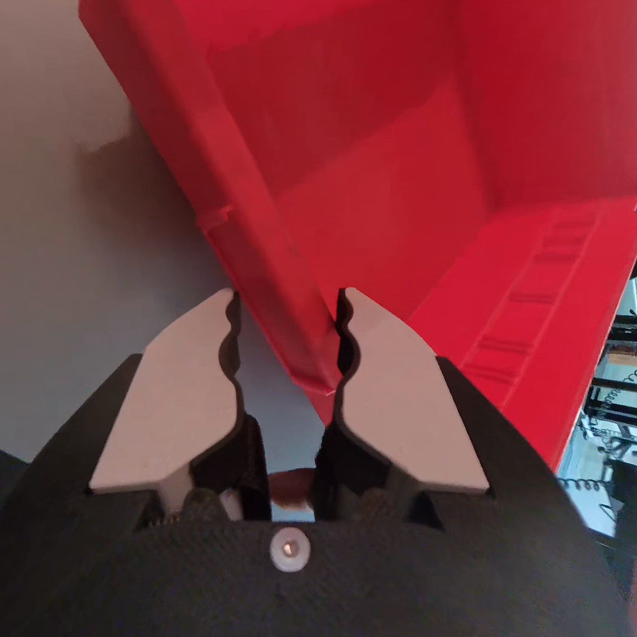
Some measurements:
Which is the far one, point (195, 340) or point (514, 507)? Point (195, 340) is the more distant one.
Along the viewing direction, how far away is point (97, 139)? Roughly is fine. 0.11 meters from the camera.
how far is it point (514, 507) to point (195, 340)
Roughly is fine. It's about 0.08 meters.
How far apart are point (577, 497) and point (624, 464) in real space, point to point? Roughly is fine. That's roughly 1.34 meters.
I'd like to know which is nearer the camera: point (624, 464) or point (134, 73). Looks like point (134, 73).
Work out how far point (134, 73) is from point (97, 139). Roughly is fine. About 0.04 meters, straight-line.
